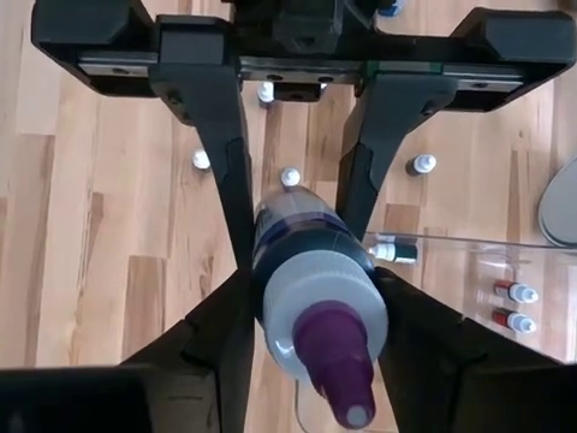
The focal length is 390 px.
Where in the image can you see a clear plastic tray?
(560,271)

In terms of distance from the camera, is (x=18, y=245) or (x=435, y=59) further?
(x=18, y=245)

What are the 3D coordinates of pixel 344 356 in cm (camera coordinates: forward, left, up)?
(7.5, -1.1, -2.7)

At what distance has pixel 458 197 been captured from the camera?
1.395 feet

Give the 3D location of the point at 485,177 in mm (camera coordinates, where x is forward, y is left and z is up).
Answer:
(427, -212, 42)

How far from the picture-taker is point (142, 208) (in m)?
0.416

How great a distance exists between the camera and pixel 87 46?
0.430 feet

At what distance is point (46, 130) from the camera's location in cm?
41.0

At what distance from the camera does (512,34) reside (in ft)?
0.428

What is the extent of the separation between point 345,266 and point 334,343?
0.020 metres

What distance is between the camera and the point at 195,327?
0.232 feet

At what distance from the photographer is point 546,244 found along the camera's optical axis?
1.399ft

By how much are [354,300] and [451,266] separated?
37.4 centimetres

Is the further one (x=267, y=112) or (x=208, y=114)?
(x=267, y=112)

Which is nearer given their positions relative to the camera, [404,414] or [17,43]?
[404,414]

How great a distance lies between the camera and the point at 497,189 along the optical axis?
16.80 inches

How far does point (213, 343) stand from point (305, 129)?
375mm

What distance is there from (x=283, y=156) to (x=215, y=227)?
104mm
